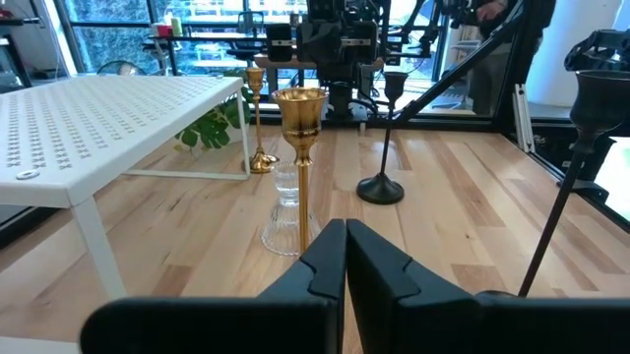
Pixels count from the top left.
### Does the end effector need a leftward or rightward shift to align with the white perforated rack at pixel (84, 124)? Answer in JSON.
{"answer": "left"}

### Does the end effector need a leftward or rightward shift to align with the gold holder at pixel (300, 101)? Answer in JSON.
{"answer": "left"}

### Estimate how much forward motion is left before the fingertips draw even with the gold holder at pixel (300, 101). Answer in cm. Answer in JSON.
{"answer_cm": 8.2}

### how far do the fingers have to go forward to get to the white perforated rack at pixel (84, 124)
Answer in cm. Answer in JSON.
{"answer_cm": 16.2}

